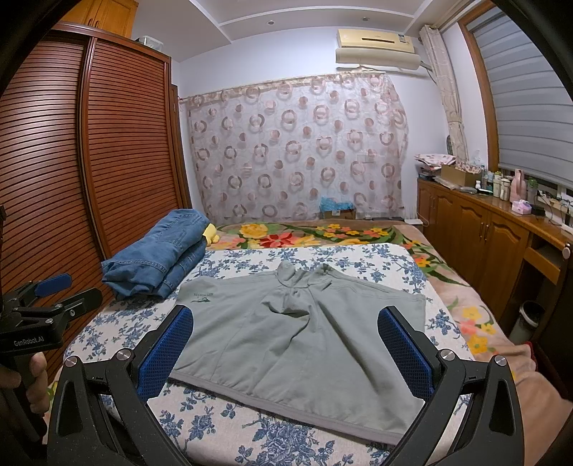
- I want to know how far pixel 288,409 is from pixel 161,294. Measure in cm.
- Approx. 25.0 centimeters
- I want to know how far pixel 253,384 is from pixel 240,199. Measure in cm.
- Approx. 224.4 centimeters
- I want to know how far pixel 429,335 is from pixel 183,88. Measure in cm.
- Approx. 288.9 centimeters
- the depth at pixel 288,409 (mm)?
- Approx. 135 millimeters
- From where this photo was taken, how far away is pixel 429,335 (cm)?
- Approx. 17.8 centimeters
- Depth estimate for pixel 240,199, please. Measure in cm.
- Approx. 227.8 centimeters
